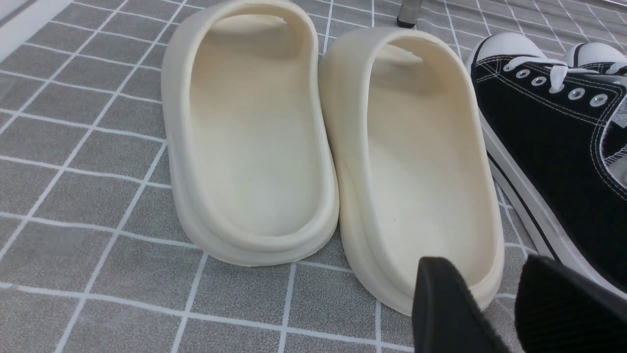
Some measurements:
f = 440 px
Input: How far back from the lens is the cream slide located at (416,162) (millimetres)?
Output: 294 mm
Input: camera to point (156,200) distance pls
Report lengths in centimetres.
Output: 25.6 cm
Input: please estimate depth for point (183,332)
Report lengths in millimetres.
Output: 205 mm
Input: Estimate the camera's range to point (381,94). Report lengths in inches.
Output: 12.6 in
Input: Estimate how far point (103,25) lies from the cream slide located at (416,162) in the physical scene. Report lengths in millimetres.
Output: 287 mm
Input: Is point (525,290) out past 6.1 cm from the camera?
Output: yes
